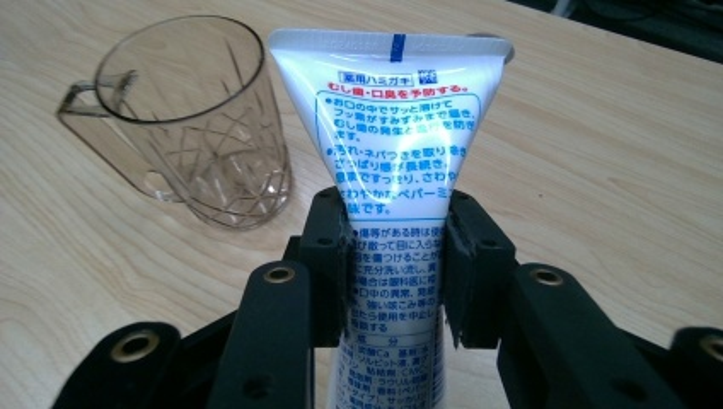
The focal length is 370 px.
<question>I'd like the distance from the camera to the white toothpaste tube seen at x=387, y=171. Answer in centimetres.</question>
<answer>8.8</answer>
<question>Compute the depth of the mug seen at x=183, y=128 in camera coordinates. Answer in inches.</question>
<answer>6.1</answer>
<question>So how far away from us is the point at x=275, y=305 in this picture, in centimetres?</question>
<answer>6.2</answer>
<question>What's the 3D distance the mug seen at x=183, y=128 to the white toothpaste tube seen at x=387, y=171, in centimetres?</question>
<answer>10.7</answer>
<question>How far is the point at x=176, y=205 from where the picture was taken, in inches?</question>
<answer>9.8</answer>
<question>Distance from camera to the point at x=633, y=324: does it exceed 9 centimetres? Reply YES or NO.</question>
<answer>YES</answer>
